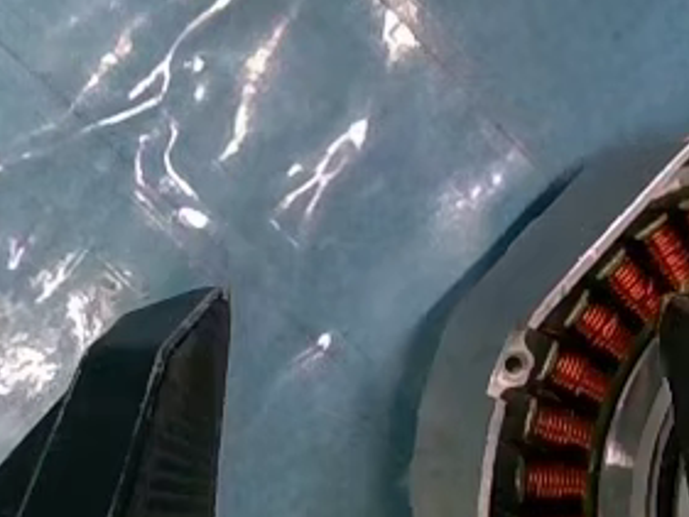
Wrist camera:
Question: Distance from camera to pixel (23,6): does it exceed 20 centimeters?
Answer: no

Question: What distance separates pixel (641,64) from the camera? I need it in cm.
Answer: 14.7 centimeters from the camera.

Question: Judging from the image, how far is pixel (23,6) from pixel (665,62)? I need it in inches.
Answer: Approximately 3.7 inches.

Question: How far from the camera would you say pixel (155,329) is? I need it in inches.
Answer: Depth: 3.3 inches.

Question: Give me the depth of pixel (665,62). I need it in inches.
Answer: Around 5.8 inches.

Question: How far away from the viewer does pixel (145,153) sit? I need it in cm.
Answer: It's 12.9 centimeters away.

